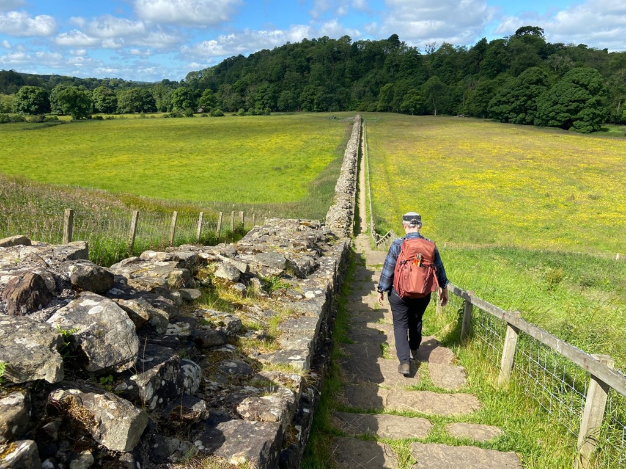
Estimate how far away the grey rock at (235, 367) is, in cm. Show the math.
Edges: (218, 365), (252, 370)
True size ≈ 31.7 cm
Size in pixels = √((252 − 218)² + (370 − 365)²) = 34 px
Focal length ≈ 430 px
Depth = focal length × true size ÷ size in pixels = 430 × 31.7 ÷ 34 = 400.9 cm
